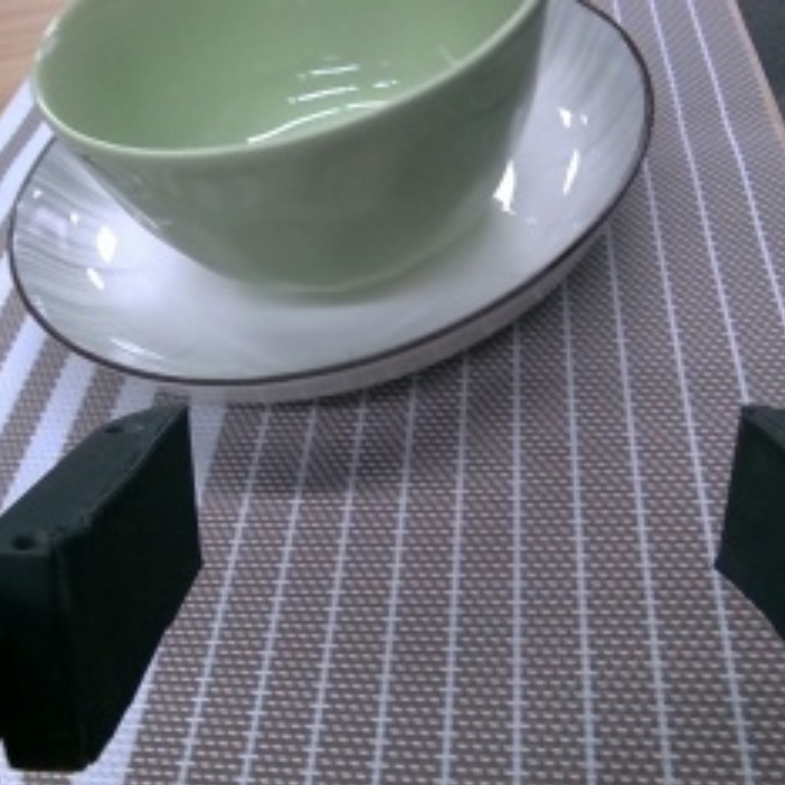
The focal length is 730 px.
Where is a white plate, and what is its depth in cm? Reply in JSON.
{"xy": [233, 343], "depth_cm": 19.6}
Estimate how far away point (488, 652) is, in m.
0.142
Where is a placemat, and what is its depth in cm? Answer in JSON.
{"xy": [464, 632], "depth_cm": 14.5}
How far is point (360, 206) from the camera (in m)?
0.147
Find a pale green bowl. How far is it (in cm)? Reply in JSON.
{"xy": [300, 169], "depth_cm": 13.3}
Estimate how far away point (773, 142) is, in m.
0.210
